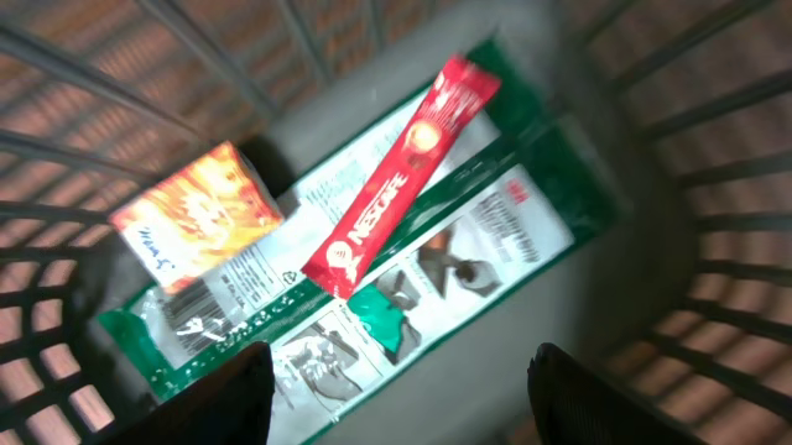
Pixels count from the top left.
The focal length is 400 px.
(1) Give the along-axis distance from the fingertip plane to the barcode at <199, 322>. Roughly is fine.
Solution: 5 inches
(2) Say whether the arm needs to shift left or right to align with the barcode at <199, 322>.
Solution: Left
